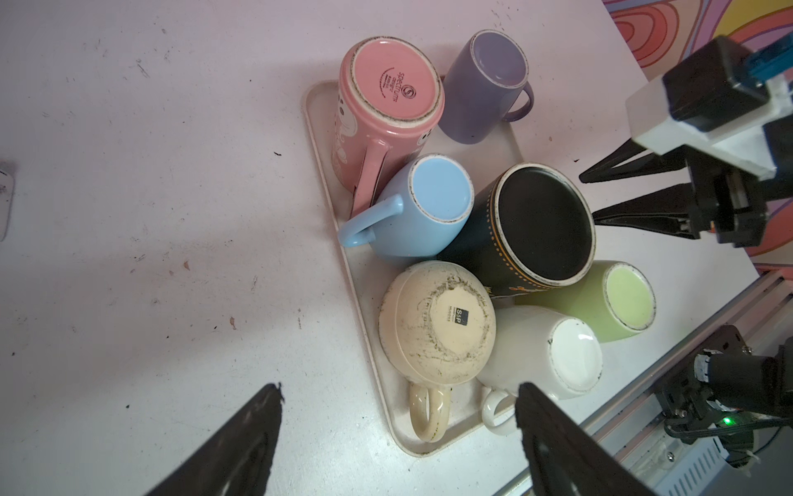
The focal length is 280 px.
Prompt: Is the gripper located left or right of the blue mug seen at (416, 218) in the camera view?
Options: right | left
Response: left

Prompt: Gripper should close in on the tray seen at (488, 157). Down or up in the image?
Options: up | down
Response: up

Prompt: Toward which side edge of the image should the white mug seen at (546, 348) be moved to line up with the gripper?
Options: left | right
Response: left

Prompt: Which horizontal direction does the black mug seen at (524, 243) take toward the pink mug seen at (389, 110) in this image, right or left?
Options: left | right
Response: left

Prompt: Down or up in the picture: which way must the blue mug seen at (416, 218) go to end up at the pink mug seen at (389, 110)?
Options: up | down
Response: up

